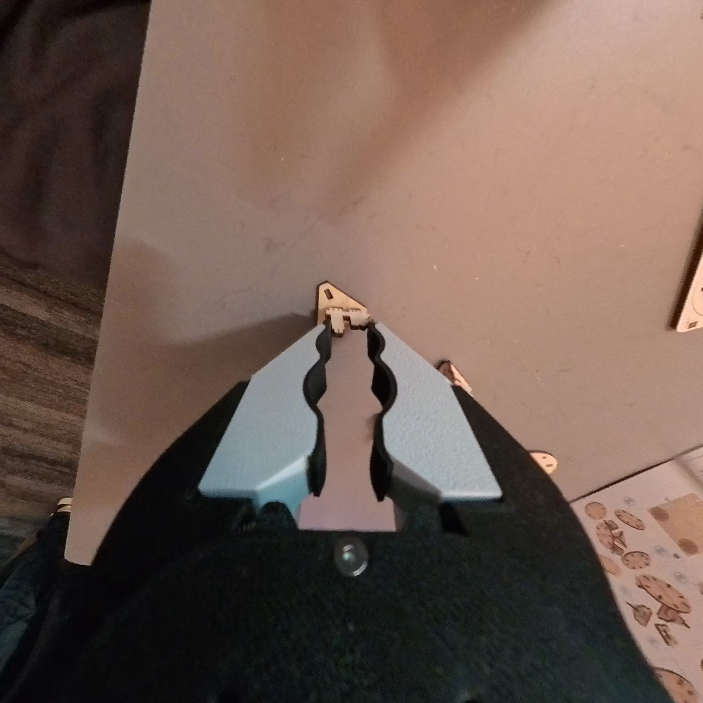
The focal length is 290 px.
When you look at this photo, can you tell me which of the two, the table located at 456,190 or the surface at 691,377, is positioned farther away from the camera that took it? surface at 691,377
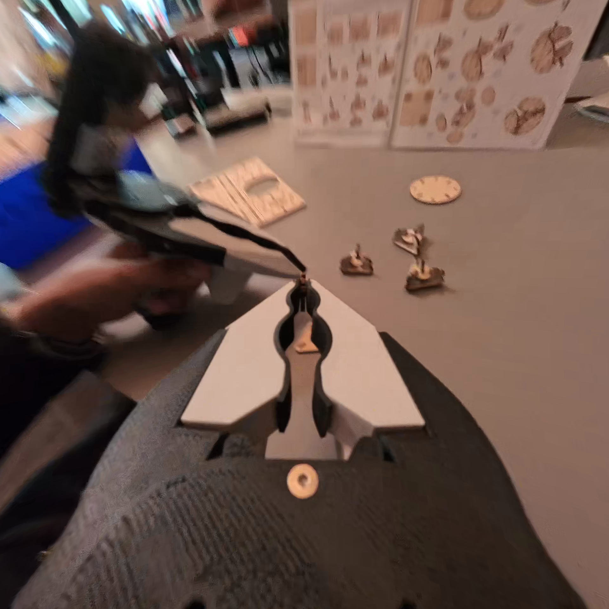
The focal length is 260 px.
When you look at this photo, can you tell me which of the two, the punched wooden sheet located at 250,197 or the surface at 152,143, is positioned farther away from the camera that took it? surface at 152,143
